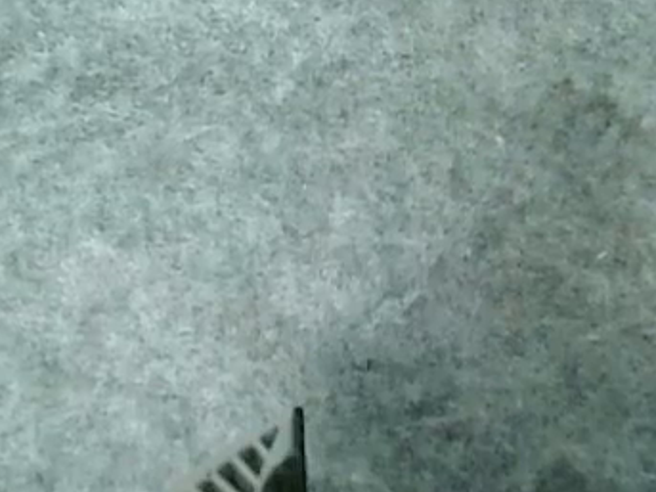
<question>What depth does the camera see pixel (x=547, y=102) at in inches?</question>
<answer>7.1</answer>
<question>Tell me the distance from the viewpoint to pixel (x=580, y=226). In inches, please.</question>
<answer>6.8</answer>
<question>Now find how far pixel (x=580, y=226) is from pixel (x=450, y=159). In inches, please.</question>
<answer>1.2</answer>
<question>Given 14 inches, is pixel (x=655, y=119) nearer the camera than that?</question>
<answer>yes</answer>
